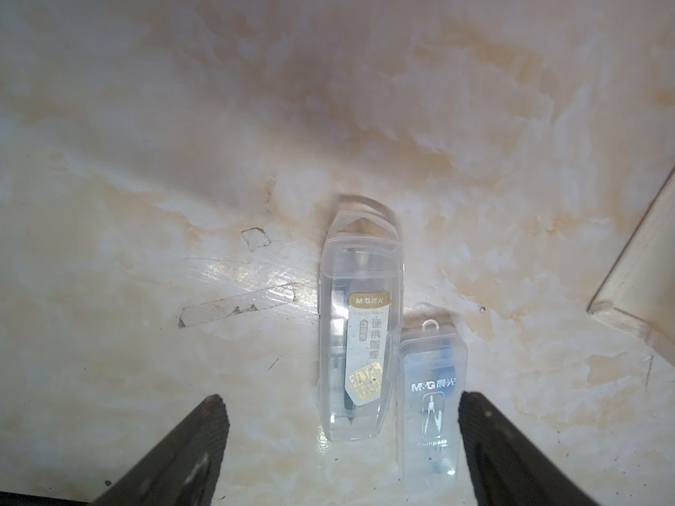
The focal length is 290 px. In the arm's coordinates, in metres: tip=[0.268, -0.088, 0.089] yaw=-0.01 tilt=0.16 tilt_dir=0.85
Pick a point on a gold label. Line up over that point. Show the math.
Gold label: at (360, 347)
Spot straight below the gripper: (326, 309)
Error right in the image ~ 0.018 m
Error up in the image ~ -0.022 m
Image right, in the arm's axes = (cos(yaw), sin(yaw)) = (cos(-0.01), sin(-0.01)) = (1.000, -0.010)
Image up, in the arm's axes = (-sin(yaw), cos(yaw)) = (0.010, 1.000)
Move = error right * image right + error up * image up = 0.018 * (1.000, -0.010) + (-0.022) * (0.010, 1.000) = (0.018, -0.022) m
New position = tip + move = (0.268, -0.088) + (0.018, -0.022) = (0.286, -0.110) m
Distance to move = sqrt(0.018**2 + (-0.022)**2) = 0.028 m
Lined up to begin with (within 0.02 m)? 0.028 >= 0.02, so no
